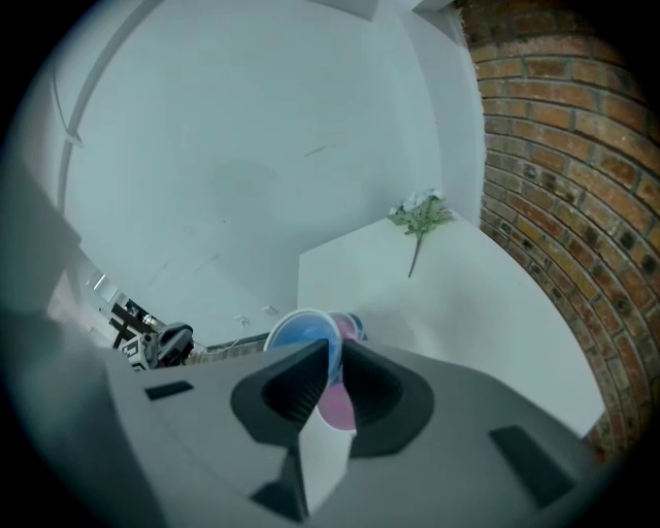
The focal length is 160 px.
Length of the straight line joining the spot at [212, 225] and the spot at [399, 219]? (in cm) Leave out the unit. -> 78.6
Length of the straight line joining the spot at [257, 151] and the spot at [255, 288]? (in cm) Leave out the unit. -> 73.6
Length of the straight line joining the spot at [329, 179] and the spot at [419, 292]? (in cm) Leave out the unit. -> 49.3
